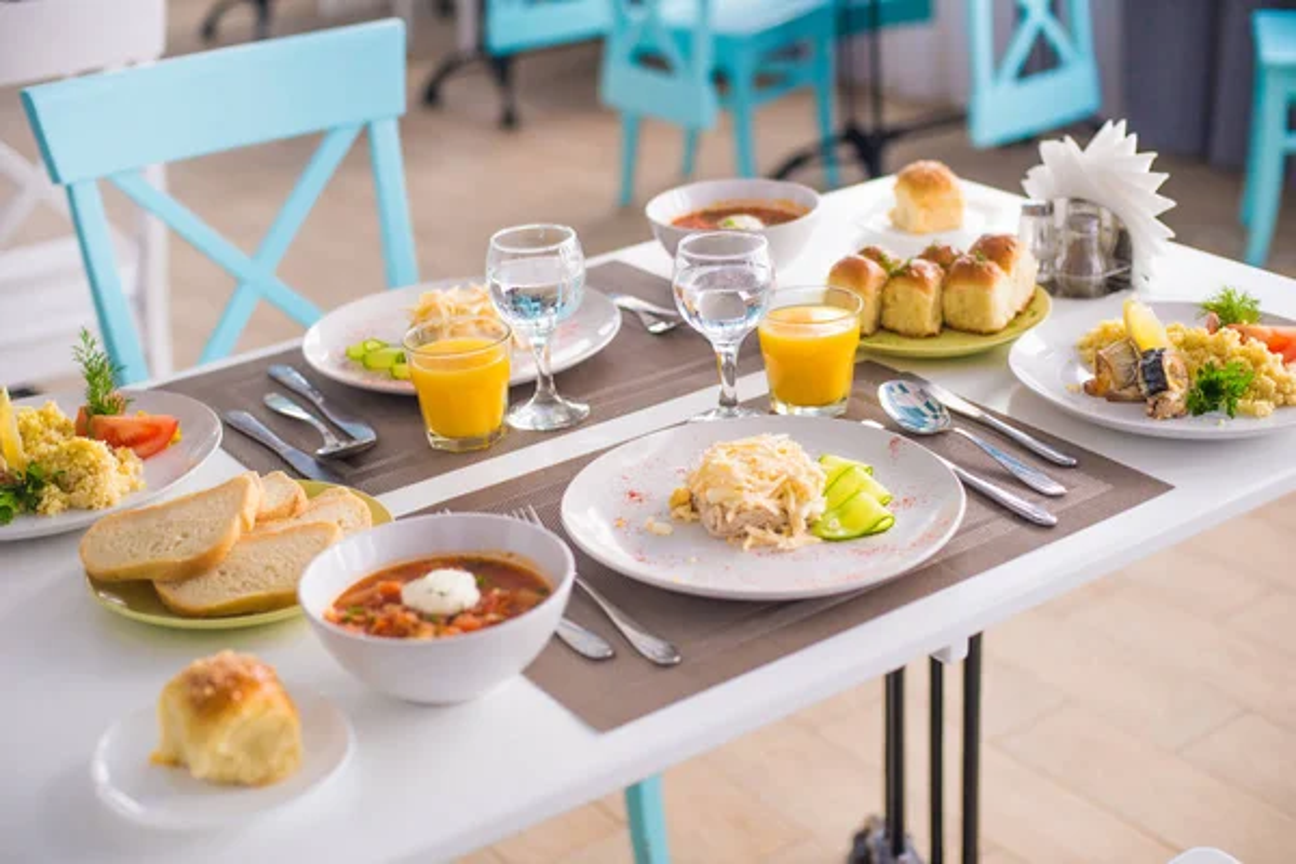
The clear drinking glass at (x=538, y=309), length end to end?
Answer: 0.16 metres
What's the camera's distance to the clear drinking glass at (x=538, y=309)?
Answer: 1.82 metres
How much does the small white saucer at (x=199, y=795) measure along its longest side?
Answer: 0.15 metres
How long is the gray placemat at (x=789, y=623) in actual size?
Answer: 0.42 metres
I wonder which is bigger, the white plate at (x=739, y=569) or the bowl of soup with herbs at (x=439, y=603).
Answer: The white plate
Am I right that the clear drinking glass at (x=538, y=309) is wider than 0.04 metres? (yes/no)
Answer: Yes
